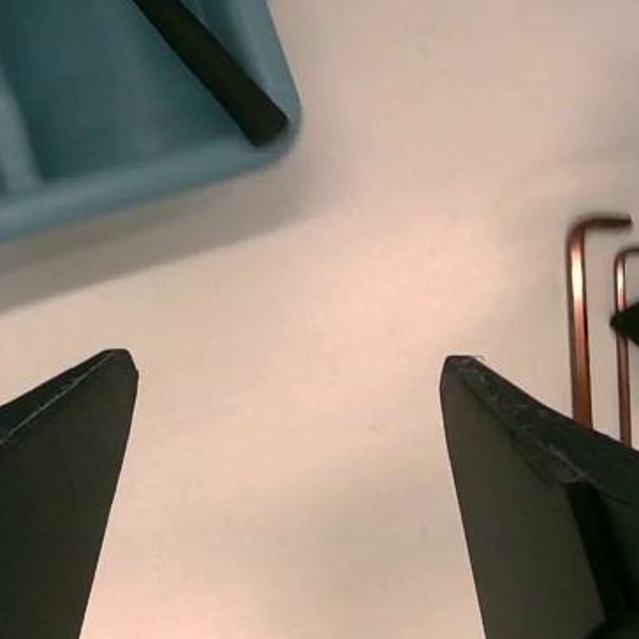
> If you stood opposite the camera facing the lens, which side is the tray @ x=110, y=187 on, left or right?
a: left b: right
b: right
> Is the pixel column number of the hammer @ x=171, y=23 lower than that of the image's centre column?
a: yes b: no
a: yes
